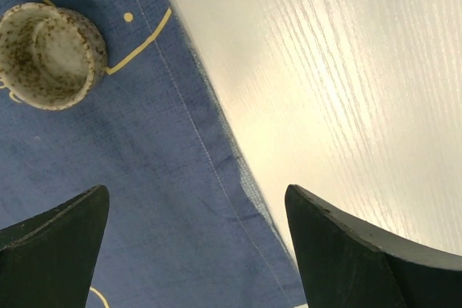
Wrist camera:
Want the cup farther from the image centre? Push it from which side, left or right?
Right.

If the gripper's shell got scuffed by the cup, which side, right or left in the camera's view, would the scuff least likely be on?
Right.

